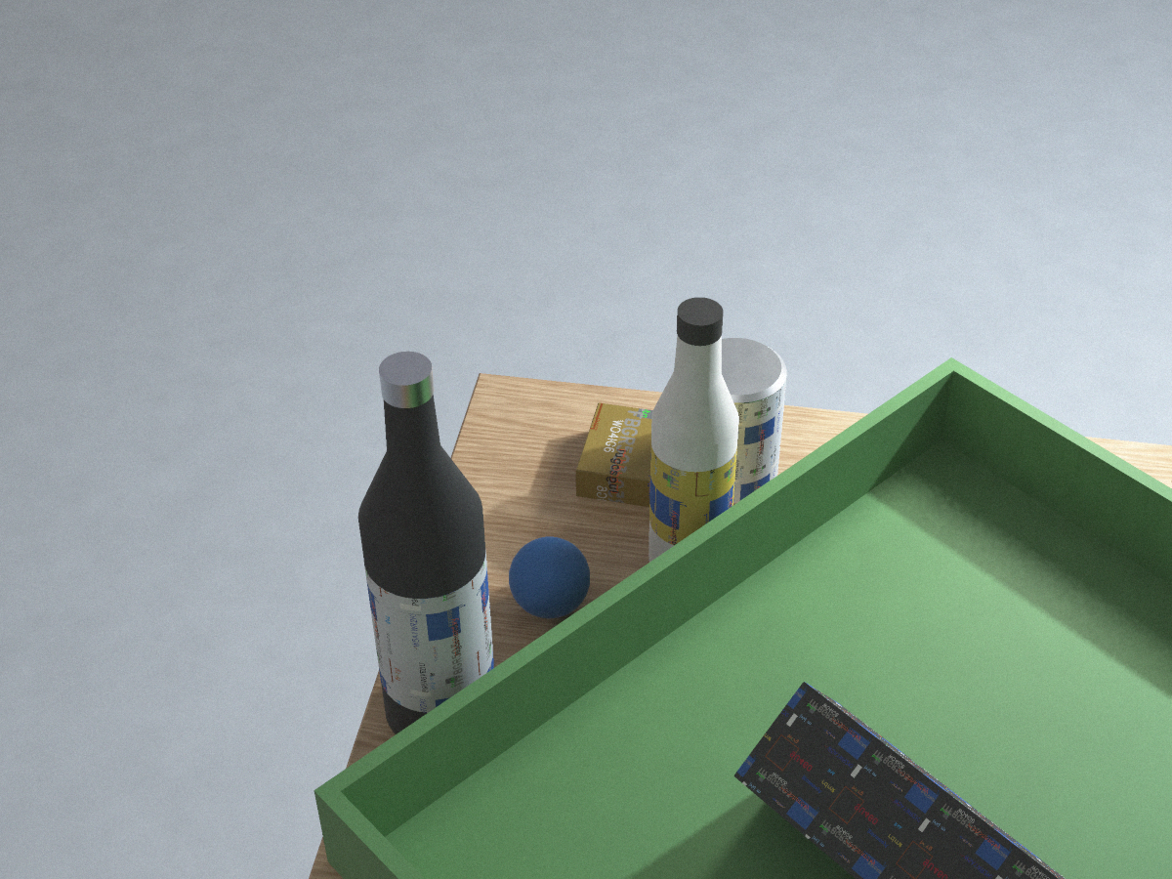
(1) Say which is more distant from the camera: the bottle at 423,555 or the box at 616,456.
Solution: The box.
(2) So how far away from us is the ball at 549,577 in this picture?
Solution: 46.7 inches.
(3) I wonder if the surface at 1067,636 is further away from the camera than the surface at 519,182. (Y/N)
Solution: N.
(4) Seen from the camera, which is farther off, the surface at 602,378 or the surface at 925,734?
Solution: The surface at 602,378.
(5) Taking depth into account, what's the distance between the box at 616,456 and the surface at 422,552?
Solution: 12.7 inches.
(6) Which is closer to the camera if you compare the surface at 906,423 and the surface at 422,552?
Solution: The surface at 422,552.
